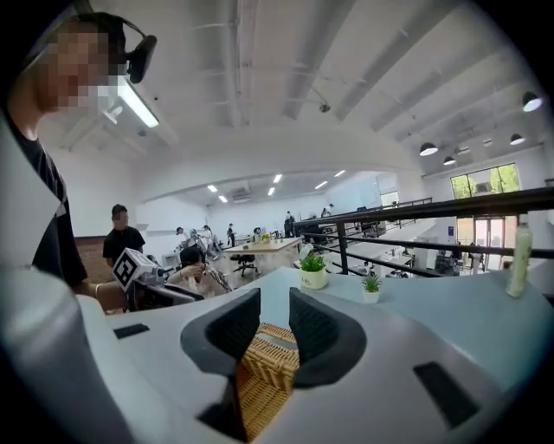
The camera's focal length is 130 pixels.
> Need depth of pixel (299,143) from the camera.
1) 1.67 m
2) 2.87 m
2
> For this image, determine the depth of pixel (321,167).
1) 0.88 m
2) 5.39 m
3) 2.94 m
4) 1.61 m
3
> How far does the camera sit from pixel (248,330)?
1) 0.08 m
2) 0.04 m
1
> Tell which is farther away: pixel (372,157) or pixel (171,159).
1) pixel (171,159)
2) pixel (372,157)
2
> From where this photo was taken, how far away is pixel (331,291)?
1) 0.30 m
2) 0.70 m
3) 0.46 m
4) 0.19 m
3
